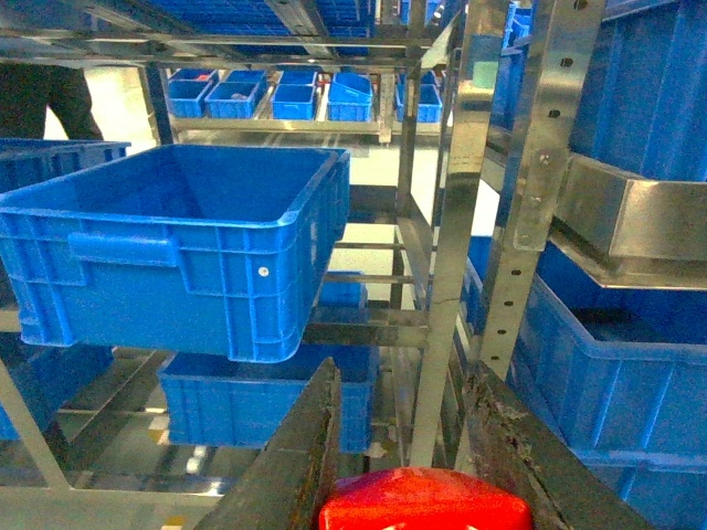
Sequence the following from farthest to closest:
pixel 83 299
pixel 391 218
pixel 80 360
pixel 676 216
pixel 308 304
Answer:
pixel 391 218 > pixel 80 360 > pixel 308 304 > pixel 83 299 > pixel 676 216

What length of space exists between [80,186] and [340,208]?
0.45m

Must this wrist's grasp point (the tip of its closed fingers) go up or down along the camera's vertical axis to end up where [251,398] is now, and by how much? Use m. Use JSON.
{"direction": "down", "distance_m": 0.208}

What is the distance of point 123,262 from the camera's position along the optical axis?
0.42 m

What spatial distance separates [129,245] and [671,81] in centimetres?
50.4

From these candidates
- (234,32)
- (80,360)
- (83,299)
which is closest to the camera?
(83,299)

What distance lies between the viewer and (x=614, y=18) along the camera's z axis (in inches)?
17.29

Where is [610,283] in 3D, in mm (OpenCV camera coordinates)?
(240, 5, 419)

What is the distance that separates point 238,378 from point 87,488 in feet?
1.12

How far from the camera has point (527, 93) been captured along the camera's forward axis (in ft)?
1.55

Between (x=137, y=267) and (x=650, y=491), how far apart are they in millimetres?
744

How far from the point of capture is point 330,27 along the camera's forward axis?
2.474 ft

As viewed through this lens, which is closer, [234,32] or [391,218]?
[234,32]

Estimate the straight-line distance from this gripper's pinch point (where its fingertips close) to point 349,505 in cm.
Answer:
3.6

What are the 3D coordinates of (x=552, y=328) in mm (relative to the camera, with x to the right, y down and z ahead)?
(290, 75, 659)

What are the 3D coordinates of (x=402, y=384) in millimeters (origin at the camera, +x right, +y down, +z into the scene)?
(114, 275, 1142)

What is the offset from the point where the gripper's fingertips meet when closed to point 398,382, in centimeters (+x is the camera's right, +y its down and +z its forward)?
(9.5, 25.1, 105.8)

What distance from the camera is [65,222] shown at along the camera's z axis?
0.43 metres

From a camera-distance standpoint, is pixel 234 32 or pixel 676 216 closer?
pixel 676 216

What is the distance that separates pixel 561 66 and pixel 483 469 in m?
0.47

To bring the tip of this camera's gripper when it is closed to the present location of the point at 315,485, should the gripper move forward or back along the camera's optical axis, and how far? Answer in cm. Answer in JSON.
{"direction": "back", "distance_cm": 3.5}

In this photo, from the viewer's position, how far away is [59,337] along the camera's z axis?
492mm

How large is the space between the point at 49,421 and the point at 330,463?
0.92m

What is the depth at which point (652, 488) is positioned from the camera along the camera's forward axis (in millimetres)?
635

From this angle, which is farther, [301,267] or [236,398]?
[236,398]

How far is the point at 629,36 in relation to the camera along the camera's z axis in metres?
0.43

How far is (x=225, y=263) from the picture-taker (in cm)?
43.2
